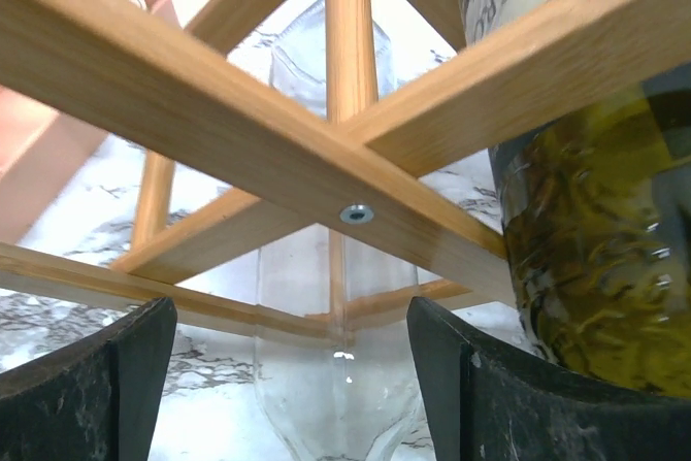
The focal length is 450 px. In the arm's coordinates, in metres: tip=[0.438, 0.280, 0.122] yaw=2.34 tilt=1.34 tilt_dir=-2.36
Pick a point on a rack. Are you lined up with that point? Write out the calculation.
Rack: at (137, 74)
Where the gripper would land if it went straight down: (293, 307)
Error right in the image ~ -0.014 m
Error up in the image ~ -0.002 m
Image right, in the arm's axes = (cos(yaw), sin(yaw)) = (cos(2.34), sin(2.34)) = (-0.696, 0.718)
Image up, in the arm's axes = (-sin(yaw), cos(yaw)) = (-0.718, -0.696)
Move = error right * image right + error up * image up = -0.014 * (-0.696, 0.718) + (-0.002) * (-0.718, -0.696) = (0.011, -0.009) m
Goal = tip + move = (0.438, 0.280) + (0.011, -0.009) = (0.449, 0.271) m
Distance to move = sqrt(0.011**2 + (-0.009)**2) = 0.014 m
Lined up (within 0.02 m)? 0.014 < 0.02, so yes
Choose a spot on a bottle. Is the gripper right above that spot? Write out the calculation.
Bottle: at (620, 179)
Where the gripper would land if it went straight down: (293, 307)
Error right in the image ~ 0.069 m
Error up in the image ~ 0.000 m
Image right, in the arm's axes = (cos(yaw), sin(yaw)) = (cos(2.34), sin(2.34)) = (-0.696, 0.718)
Image up, in the arm's axes = (-sin(yaw), cos(yaw)) = (-0.718, -0.696)
Move = error right * image right + error up * image up = 0.069 * (-0.696, 0.718) + 0.000 * (-0.718, -0.696) = (-0.048, 0.050) m
Goal = tip + move = (0.438, 0.280) + (-0.048, 0.050) = (0.390, 0.330) m
Distance to move = sqrt((-0.048)**2 + 0.050**2) = 0.069 m
Lined up (within 0.02 m)? 0.069 >= 0.02, so no
